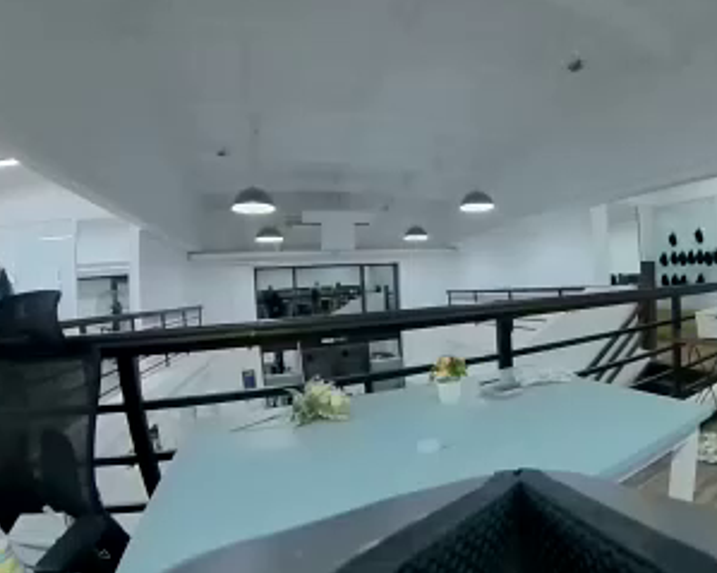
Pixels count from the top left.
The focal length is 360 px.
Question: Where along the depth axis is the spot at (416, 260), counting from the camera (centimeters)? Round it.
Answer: approximately 640 cm

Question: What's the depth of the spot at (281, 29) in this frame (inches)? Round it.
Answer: approximately 124 in

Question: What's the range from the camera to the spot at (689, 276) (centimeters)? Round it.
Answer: approximately 385 cm

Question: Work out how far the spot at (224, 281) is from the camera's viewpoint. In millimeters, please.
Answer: approximately 6797 mm

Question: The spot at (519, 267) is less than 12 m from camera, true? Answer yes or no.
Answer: yes

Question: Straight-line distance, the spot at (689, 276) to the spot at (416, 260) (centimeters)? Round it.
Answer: approximately 460 cm

